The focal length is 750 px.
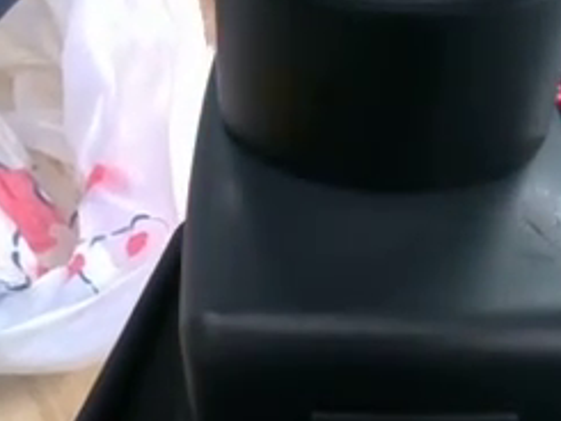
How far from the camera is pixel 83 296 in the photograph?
21.7cm

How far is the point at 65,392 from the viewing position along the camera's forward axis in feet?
0.809

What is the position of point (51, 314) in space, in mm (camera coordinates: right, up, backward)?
(-60, -27, -195)

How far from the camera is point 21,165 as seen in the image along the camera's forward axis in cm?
32.0

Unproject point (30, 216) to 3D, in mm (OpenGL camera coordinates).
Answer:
(-101, -3, -304)

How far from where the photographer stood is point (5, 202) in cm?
29.8

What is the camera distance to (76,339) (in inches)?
8.15

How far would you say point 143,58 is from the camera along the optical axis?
1.118 ft

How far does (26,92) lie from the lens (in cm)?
34.1

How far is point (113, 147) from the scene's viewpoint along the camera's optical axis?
0.329 meters

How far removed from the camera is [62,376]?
0.823 feet
